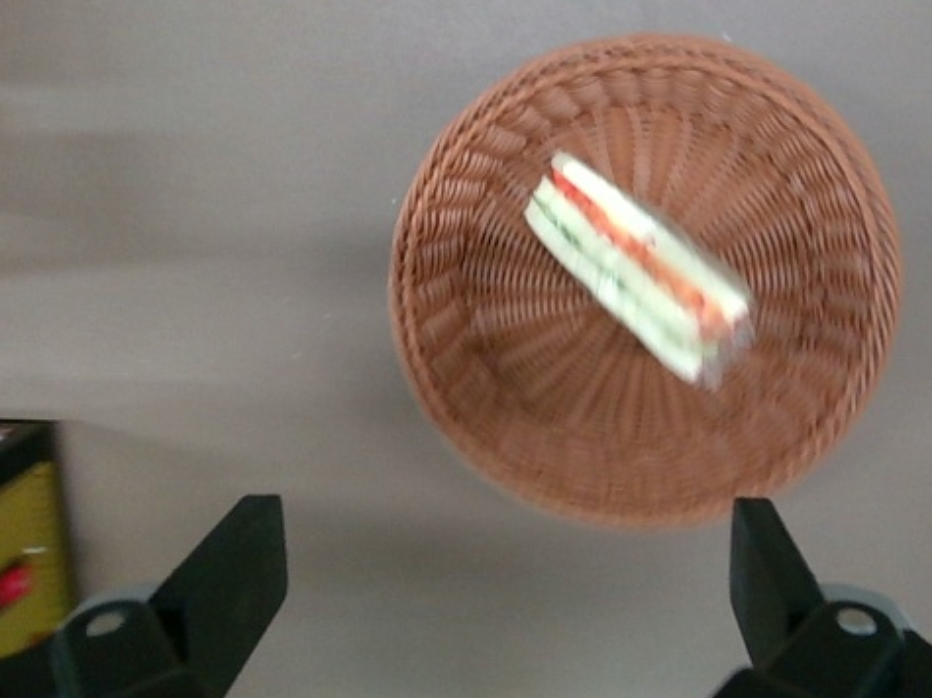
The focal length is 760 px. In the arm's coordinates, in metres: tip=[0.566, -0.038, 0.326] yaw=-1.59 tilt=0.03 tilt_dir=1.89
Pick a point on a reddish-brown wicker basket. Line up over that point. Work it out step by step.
Reddish-brown wicker basket: at (532, 381)
Spot straight below the gripper: (561, 261)
Offset right in the image ~ -0.020 m
Offset up in the image ~ -0.080 m
Image right, in the arm's axes = (cos(yaw), sin(yaw)) = (cos(-1.59), sin(-1.59)) = (-0.019, -1.000)
Image up, in the arm's axes = (-sin(yaw), cos(yaw)) = (1.000, -0.019)
Move = offset right * image right + offset up * image up = -0.020 * (-0.019, -1.000) + (-0.080) * (1.000, -0.019) = (-0.080, 0.022) m
Goal = tip + move = (0.566, -0.038) + (-0.080, 0.022) = (0.486, -0.016) m
Length of the move = sqrt((-0.080)**2 + 0.022**2) = 0.083 m
Already lined up (within 0.02 m)? 0.083 >= 0.02, so no
